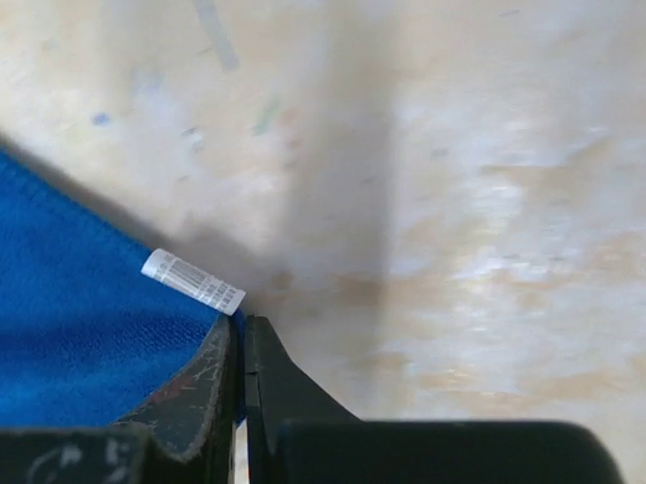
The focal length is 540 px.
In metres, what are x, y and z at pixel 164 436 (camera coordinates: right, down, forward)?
(-0.021, 0.026, 0.069)

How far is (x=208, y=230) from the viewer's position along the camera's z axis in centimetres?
14.2

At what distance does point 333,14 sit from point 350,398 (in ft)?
0.333

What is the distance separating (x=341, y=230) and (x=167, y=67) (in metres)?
0.059

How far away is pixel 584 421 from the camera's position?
14.9cm

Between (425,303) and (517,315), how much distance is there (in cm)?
2.3

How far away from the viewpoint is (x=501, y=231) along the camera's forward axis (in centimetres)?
13.5

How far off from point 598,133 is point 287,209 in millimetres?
73

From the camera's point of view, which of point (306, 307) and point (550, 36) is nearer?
point (550, 36)

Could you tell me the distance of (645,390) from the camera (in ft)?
0.475

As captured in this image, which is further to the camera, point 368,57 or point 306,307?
point 306,307

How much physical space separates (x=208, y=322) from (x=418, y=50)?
88 millimetres

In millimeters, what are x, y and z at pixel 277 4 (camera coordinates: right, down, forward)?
(-11, -55, 124)

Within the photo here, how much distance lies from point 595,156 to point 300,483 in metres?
0.119

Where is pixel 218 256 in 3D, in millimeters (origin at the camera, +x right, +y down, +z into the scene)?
(-29, 4, 144)

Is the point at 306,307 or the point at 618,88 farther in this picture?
the point at 306,307

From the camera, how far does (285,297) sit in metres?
0.146

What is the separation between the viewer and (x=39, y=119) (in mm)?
137

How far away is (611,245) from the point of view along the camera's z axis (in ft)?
0.440

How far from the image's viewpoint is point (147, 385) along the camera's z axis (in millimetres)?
157

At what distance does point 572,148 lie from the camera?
128 millimetres
